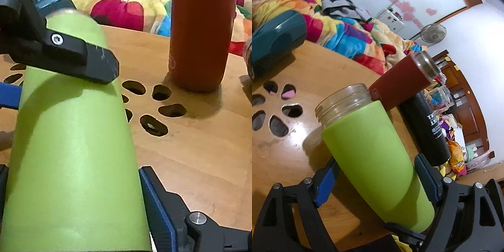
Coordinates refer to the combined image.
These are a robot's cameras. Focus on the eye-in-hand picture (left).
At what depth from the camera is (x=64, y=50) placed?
9.9cm

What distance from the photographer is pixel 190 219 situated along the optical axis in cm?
8.1

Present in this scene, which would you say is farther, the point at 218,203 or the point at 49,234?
the point at 218,203

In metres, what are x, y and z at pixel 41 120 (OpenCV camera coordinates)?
(-0.037, -0.002, 0.102)

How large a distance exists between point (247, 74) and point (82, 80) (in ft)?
0.747

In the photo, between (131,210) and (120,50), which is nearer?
(131,210)

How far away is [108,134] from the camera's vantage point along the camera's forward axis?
0.104 m

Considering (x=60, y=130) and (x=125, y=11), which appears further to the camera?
(x=125, y=11)

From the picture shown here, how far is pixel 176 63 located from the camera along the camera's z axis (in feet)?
0.736

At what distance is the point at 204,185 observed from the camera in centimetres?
15.9

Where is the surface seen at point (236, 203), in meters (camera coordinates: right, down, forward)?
(0.079, 0.053, 0.149)

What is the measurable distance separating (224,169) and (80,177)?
0.123 metres

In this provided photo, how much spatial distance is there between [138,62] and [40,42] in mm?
195

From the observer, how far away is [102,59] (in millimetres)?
119

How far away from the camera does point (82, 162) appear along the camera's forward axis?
3.55 inches

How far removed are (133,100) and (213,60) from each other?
0.278 feet

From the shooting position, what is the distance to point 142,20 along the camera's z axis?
0.498 m
